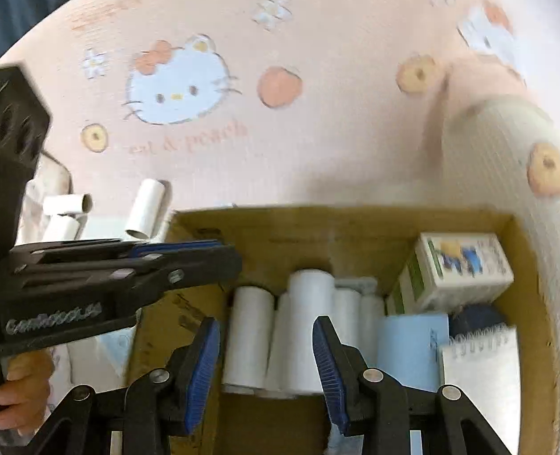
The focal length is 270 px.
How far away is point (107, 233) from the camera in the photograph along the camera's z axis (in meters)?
0.422

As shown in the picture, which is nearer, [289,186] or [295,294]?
[295,294]

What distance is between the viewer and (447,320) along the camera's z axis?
0.561 feet

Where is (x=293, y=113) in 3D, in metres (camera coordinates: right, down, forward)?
(0.022, -0.175, 0.393)

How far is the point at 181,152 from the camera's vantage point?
1.428 feet

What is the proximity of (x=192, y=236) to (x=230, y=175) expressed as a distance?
25.1cm

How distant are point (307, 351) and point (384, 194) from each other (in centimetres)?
29.1

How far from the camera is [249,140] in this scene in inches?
16.63

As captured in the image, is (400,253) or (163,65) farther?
(163,65)

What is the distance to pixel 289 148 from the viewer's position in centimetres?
42.0

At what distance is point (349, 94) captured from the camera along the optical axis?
0.365 meters

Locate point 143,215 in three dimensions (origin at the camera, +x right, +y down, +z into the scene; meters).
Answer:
(-0.219, -0.022, 0.401)

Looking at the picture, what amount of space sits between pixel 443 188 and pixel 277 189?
0.825 ft

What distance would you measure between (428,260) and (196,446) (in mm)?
257

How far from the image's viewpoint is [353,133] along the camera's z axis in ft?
1.291

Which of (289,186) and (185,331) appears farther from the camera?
(289,186)

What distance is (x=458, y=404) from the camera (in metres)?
0.054

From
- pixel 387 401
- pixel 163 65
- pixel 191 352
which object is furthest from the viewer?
pixel 163 65

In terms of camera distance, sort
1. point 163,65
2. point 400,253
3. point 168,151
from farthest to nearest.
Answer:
point 168,151 > point 163,65 > point 400,253

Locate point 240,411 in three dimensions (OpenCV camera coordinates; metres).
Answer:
(-0.041, 0.198, 0.245)

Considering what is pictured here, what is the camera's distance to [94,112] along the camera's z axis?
0.386 m

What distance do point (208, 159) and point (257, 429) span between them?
1.318 feet

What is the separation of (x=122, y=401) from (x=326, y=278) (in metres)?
0.188
